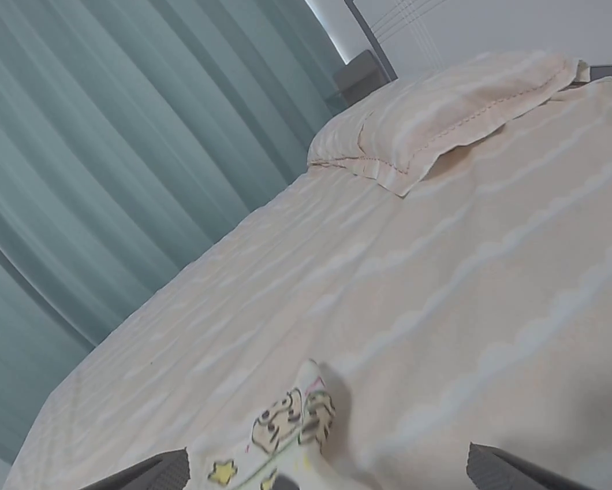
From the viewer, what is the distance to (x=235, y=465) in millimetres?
170

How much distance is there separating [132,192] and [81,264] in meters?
0.416

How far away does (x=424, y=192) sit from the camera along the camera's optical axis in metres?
0.358

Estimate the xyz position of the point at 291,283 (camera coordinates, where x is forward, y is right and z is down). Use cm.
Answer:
(37.7, -1.9, 4.8)

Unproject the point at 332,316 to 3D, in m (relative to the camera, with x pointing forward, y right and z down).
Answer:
(0.264, 0.024, 0.064)

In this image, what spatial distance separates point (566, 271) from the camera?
0.154m

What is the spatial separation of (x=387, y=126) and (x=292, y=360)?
0.366m

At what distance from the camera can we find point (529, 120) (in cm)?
37.9

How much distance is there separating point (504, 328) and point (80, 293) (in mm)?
1610

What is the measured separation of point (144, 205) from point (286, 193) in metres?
0.693

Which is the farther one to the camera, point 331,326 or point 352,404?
point 331,326

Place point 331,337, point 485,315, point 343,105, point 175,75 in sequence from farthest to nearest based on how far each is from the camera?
1. point 343,105
2. point 175,75
3. point 331,337
4. point 485,315

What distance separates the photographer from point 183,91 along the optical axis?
114.0 centimetres

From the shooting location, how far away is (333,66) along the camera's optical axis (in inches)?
51.25

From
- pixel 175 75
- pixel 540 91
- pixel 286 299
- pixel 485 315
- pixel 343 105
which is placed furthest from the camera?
pixel 343 105

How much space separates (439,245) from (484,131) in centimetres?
26.4

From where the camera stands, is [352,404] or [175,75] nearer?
[352,404]

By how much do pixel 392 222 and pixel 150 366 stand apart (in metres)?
0.451

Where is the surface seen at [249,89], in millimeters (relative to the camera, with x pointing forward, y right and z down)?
(1223, -240, -661)

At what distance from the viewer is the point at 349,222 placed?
0.425m

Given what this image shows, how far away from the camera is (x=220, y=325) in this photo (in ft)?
1.354

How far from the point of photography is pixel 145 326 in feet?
2.373

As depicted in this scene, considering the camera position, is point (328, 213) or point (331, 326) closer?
point (331, 326)
